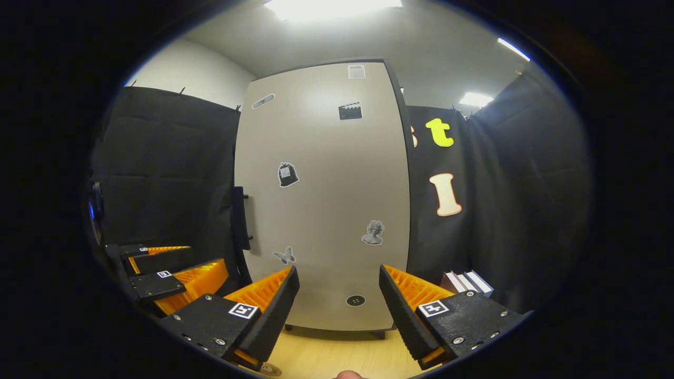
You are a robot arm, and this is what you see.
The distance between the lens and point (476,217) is 0.773 m.
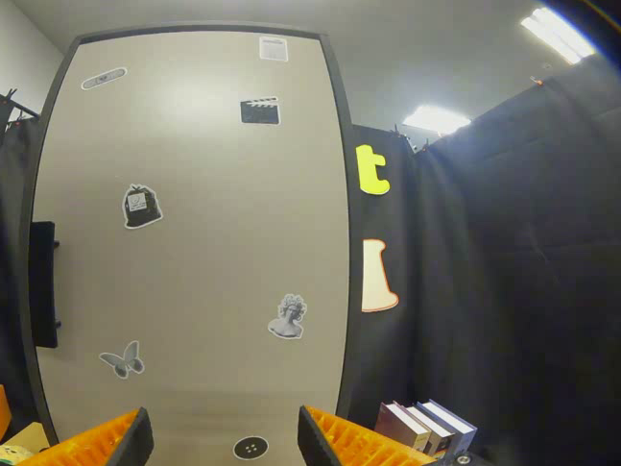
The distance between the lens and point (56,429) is 0.203 m.
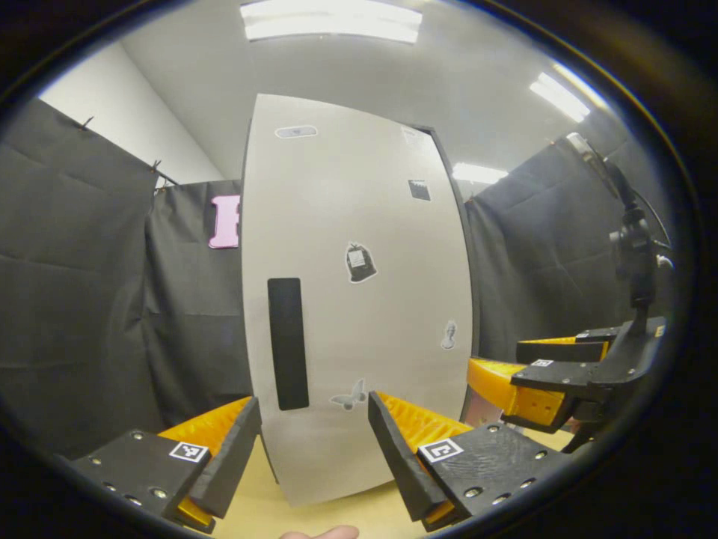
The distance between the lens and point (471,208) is 1.318 m.
